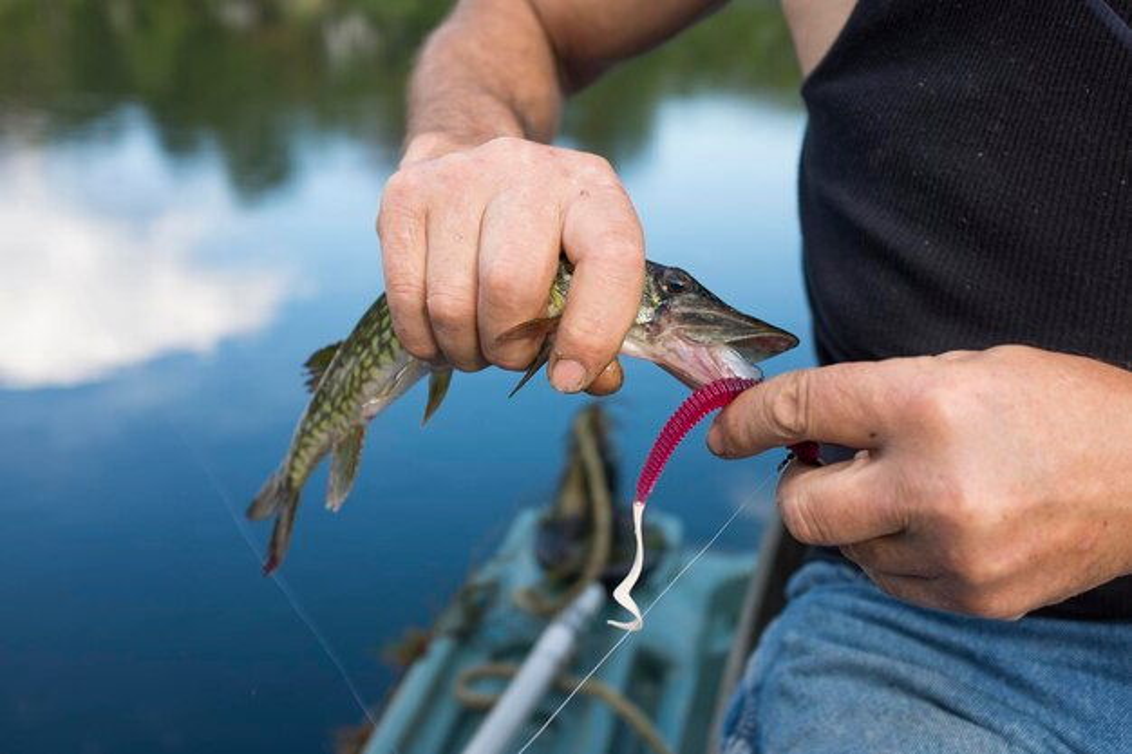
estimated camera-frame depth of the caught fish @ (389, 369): 543 mm
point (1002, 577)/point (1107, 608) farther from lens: Point (1107, 608)
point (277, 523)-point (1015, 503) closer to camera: Point (1015, 503)
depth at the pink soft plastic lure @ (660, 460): 453 mm
